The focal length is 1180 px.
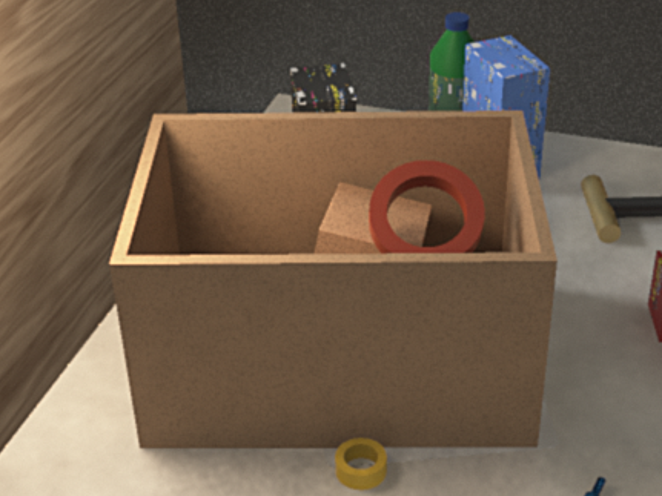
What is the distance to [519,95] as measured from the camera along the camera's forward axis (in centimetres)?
141.3

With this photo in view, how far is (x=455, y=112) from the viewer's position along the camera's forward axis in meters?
1.201

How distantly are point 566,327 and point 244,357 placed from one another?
0.386 m

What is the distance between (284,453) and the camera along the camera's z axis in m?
1.122

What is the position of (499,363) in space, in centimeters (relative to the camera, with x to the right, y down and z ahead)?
(15.2, 10.4, 105.9)

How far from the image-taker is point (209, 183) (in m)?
1.248

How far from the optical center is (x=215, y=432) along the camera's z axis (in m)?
1.117

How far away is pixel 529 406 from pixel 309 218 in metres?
0.328

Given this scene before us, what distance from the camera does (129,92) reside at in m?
1.600

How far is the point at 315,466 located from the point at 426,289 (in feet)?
0.712

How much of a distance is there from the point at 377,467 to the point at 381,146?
1.102 feet

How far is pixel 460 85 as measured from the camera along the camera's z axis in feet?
4.975

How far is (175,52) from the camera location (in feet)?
5.636

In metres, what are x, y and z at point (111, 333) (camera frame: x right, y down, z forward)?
(-0.237, 0.093, 1.272)

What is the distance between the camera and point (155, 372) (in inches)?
42.28

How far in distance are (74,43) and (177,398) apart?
54.8 cm

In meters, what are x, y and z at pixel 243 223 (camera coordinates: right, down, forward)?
(-0.095, -0.027, 1.277)
